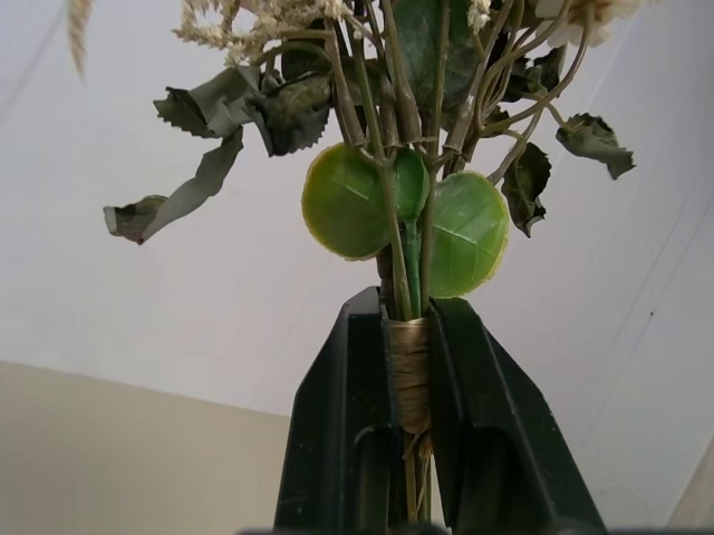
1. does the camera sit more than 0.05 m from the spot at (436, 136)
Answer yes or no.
yes
